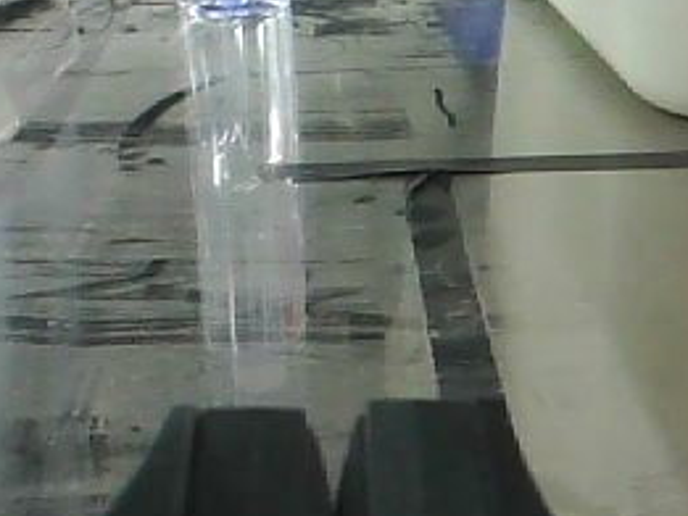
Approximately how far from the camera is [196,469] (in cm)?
10.1

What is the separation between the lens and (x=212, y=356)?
33.3cm

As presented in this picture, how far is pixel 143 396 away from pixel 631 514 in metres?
0.117

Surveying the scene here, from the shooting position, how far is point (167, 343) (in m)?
0.341

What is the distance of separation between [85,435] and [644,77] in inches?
11.05

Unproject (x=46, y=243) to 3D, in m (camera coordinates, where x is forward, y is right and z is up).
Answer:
(0.400, -0.091, 0.005)

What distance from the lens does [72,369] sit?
0.327m

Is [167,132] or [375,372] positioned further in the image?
[167,132]

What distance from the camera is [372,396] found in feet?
1.021

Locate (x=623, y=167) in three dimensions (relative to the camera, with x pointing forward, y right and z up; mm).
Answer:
(452, 97, 32)

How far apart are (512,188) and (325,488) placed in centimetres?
34.5

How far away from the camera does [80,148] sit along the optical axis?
18.97 inches

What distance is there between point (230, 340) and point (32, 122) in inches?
8.09

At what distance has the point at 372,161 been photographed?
46.3 centimetres

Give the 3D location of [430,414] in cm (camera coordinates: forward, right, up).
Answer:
(10.5, 0.7, -1.2)

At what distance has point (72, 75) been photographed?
0.572 meters

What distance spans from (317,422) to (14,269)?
0.125 m

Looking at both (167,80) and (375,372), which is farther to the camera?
(167,80)

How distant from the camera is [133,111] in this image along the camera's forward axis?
1.716 ft
